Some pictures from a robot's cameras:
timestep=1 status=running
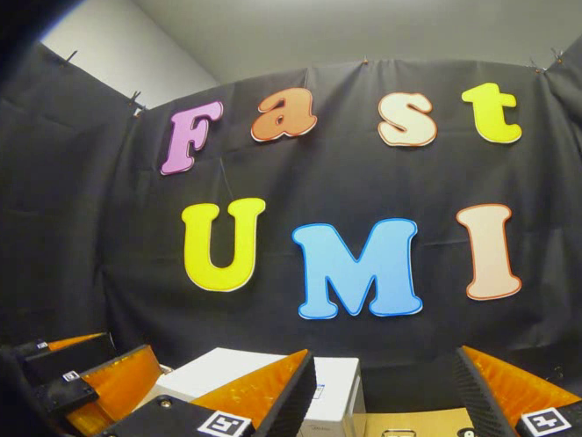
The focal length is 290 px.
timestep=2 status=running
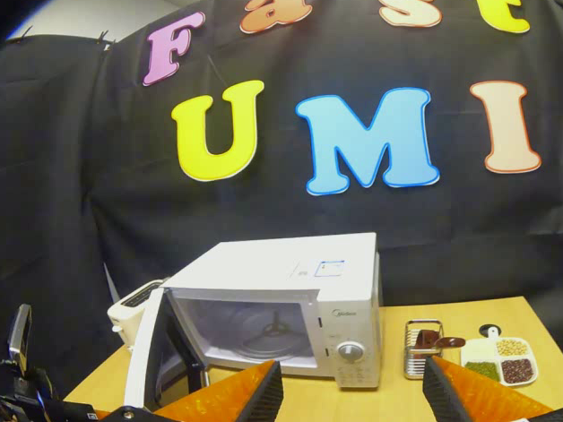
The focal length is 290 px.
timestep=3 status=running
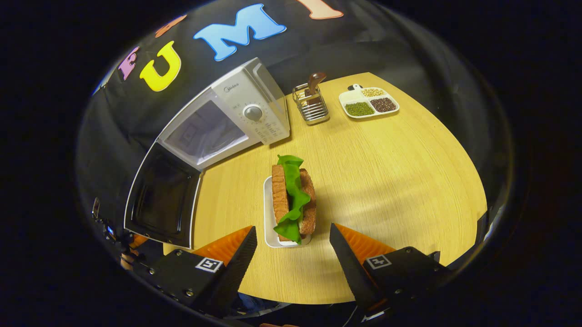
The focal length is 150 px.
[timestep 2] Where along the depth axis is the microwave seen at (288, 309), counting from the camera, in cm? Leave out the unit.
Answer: 54.3
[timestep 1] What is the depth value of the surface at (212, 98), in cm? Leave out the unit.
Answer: 103.7
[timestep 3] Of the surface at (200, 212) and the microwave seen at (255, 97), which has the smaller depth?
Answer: microwave seen at (255, 97)
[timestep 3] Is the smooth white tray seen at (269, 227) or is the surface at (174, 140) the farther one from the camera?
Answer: surface at (174, 140)
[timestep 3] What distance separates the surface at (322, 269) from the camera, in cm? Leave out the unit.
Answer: 18.3
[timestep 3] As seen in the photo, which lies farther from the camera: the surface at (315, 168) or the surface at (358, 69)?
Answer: surface at (358, 69)
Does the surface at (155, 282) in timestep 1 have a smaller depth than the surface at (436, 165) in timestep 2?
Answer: no
